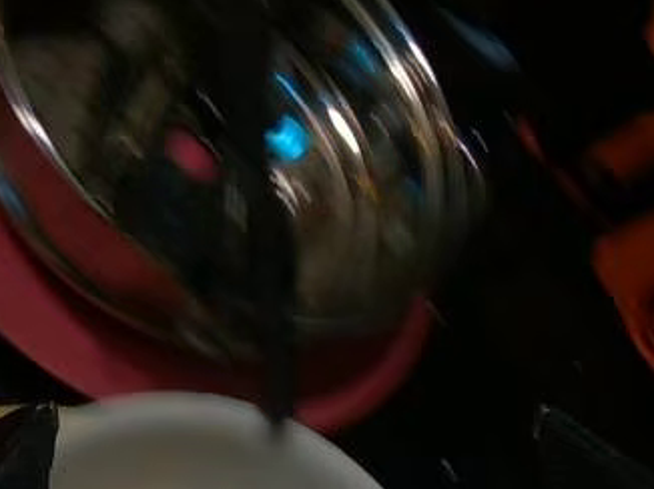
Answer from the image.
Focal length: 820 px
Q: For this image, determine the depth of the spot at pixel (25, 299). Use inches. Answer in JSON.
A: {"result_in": 7.8}
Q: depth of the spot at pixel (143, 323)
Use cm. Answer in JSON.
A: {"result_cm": 21.0}
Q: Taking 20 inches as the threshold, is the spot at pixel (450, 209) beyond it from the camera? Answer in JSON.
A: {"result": false}
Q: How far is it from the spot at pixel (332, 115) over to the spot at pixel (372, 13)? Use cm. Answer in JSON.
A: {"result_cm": 4.4}
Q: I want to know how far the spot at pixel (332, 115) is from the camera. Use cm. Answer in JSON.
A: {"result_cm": 28.5}
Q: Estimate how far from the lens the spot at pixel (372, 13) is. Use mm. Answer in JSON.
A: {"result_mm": 301}
